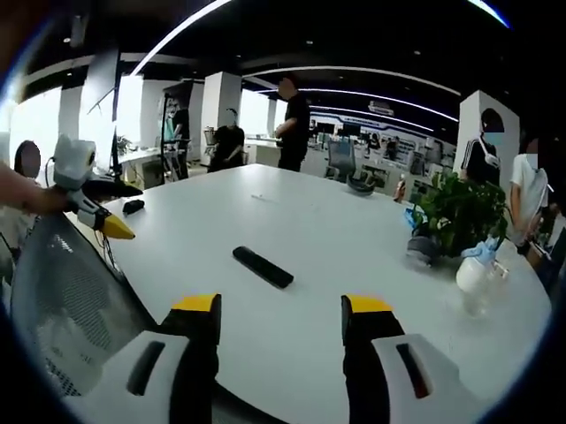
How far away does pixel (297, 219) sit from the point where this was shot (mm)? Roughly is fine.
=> 627 millimetres
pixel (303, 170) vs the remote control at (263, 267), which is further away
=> Pixel (303, 170)
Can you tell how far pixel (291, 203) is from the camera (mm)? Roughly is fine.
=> 754 millimetres
